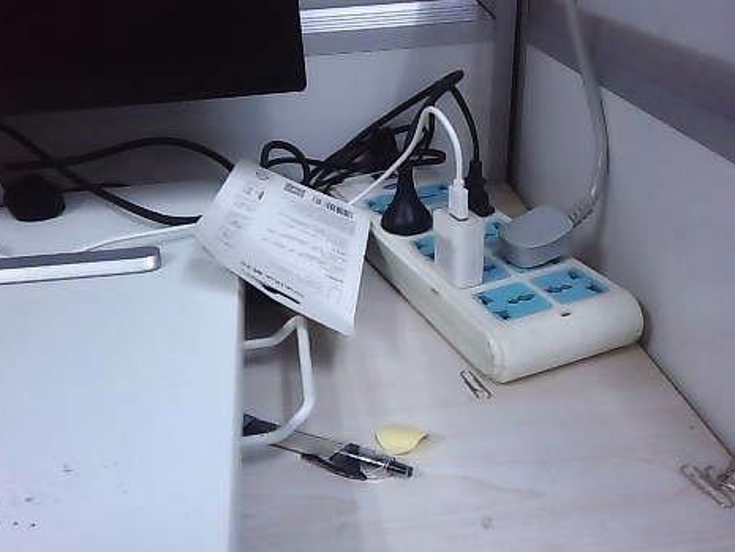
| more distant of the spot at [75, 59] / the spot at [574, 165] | spot at [574, 165] |
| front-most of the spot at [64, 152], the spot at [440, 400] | spot at [440, 400] |
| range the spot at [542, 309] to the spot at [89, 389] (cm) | 24 |
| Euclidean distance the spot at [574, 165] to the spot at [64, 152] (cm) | 39 |
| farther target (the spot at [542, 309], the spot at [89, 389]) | spot at [542, 309] |
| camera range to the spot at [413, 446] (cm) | 36 |
